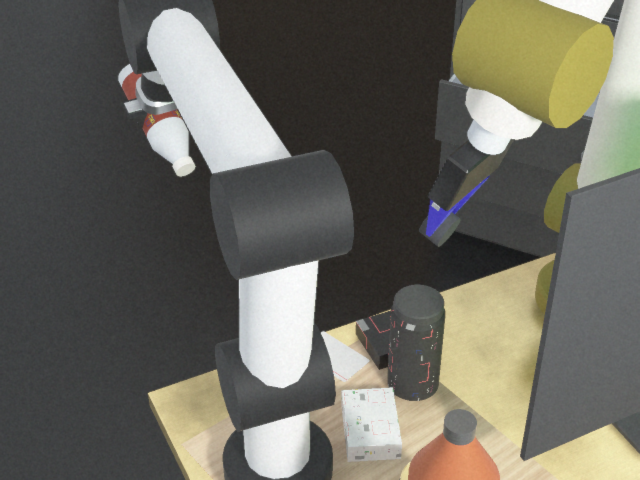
**Question:** please estimate depth for the jar @ <416, 342>
**Answer:** Roughly 1.37 m.

**Question:** What's the camera's distance to the box @ <371, 424>?
**Answer:** Roughly 1.38 m.

**Question:** Is pixel <73, 139> more remote from the camera than pixel <156, 473>?
**Answer:** Yep.

**Question:** Tell me the distance between the camera and pixel <447, 147>.
**Answer:** Roughly 2.57 m.

